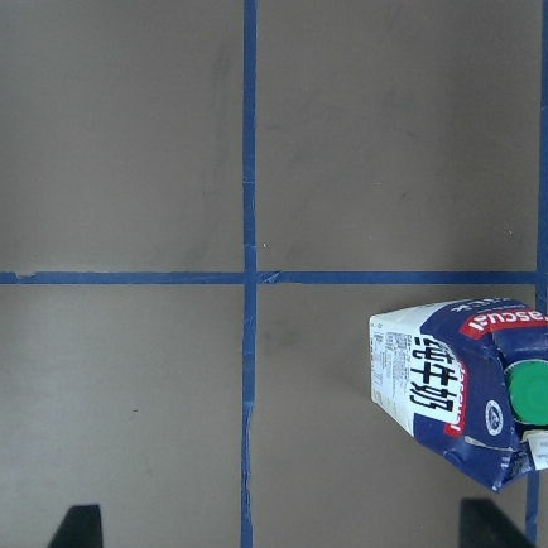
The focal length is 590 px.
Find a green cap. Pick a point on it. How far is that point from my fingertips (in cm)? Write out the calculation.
Where the fingertips would meet: pixel (276, 514), depth ≈ 16.0 cm
Green cap: pixel (547, 397), depth ≈ 28.9 cm
Forward = object depth - fingertip depth = 28.9 - 16.0 = 12.9 cm
Right of the fingertips ≈ 14.3 cm
Down from the fingertips ≈ -1.1 cm
Total distance = √(forward² + right² + down²) = √(12.9² + 14.3² + (-1.1)²) = 19.3 cm
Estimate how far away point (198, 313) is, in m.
0.479
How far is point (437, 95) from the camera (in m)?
0.466
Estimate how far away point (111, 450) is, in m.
0.487
